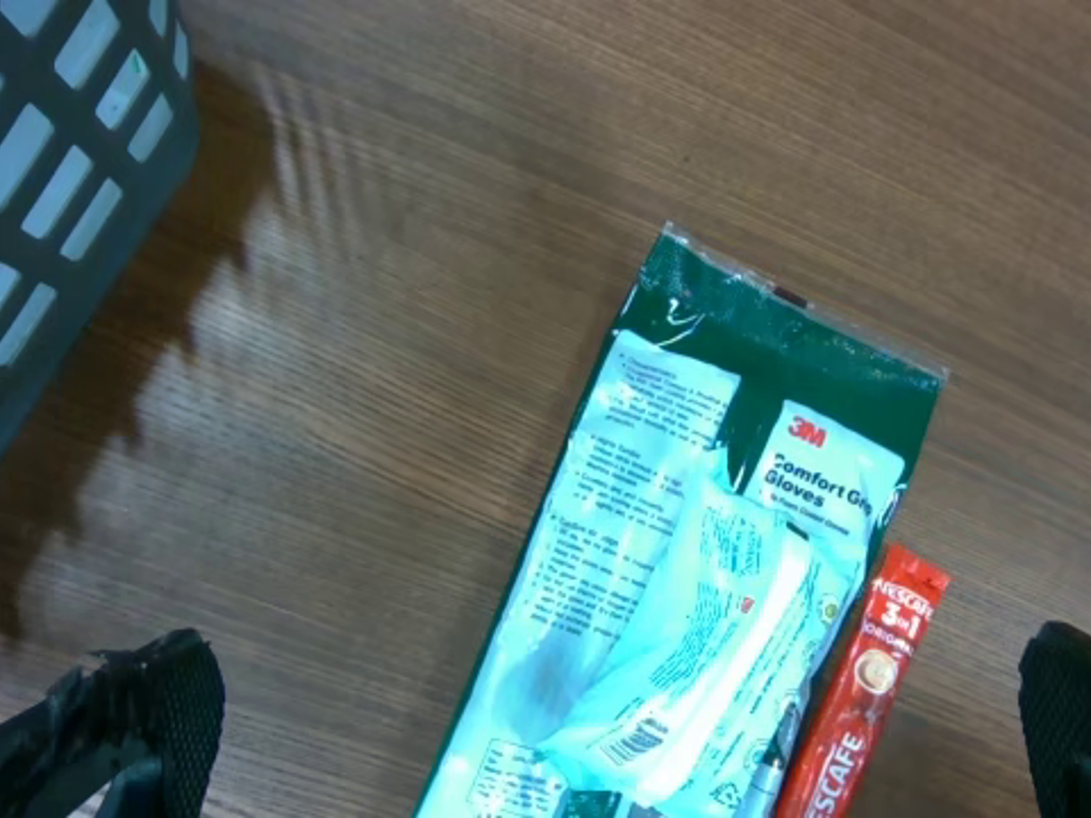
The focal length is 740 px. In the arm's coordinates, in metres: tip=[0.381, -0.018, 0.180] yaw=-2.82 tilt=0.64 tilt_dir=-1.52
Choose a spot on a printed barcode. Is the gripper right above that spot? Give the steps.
Printed barcode: pixel (648, 735)
Where the gripper would land: (538, 576)
Gap right in the picture: about 0.035 m
Gap up in the picture: about -0.049 m
Picture right, in the arm's axes = (cos(yaw), sin(yaw)) = (cos(-2.82), sin(-2.82)) = (-0.949, -0.316)
Picture up, in the arm's axes = (-sin(yaw), cos(yaw)) = (0.316, -0.949)
Move = gap right * picture right + gap up * picture up = 0.035 * (-0.949, -0.316) + (-0.049) * (0.316, -0.949) = (-0.049, 0.035) m
Target = tip + move = (0.381, -0.018) + (-0.049, 0.035) = (0.332, 0.017) m
Distance to move = sqrt((-0.049)^2 + 0.035^2) = 0.060 m
Lined up (within 0.02 m)? 0.060 >= 0.02, so no
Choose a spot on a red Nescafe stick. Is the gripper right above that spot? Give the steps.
Red Nescafe stick: pixel (905, 591)
Where the gripper would land: (538, 576)
Gap right in the picture: about 0.151 m
Gap up in the picture: about -0.007 m
Picture right, in the arm's axes = (cos(yaw), sin(yaw)) = (cos(-2.82), sin(-2.82)) = (-0.949, -0.316)
Picture up, in the arm's axes = (-sin(yaw), cos(yaw)) = (0.316, -0.949)
Move = gap right * picture right + gap up * picture up = 0.151 * (-0.949, -0.316) + (-0.007) * (0.316, -0.949) = (-0.146, -0.041) m
Target = tip + move = (0.381, -0.018) + (-0.146, -0.041) = (0.235, -0.059) m
Distance to move = sqrt((-0.146)^2 + (-0.041)^2) = 0.152 m
Lined up (within 0.02 m)? 0.152 >= 0.02, so no
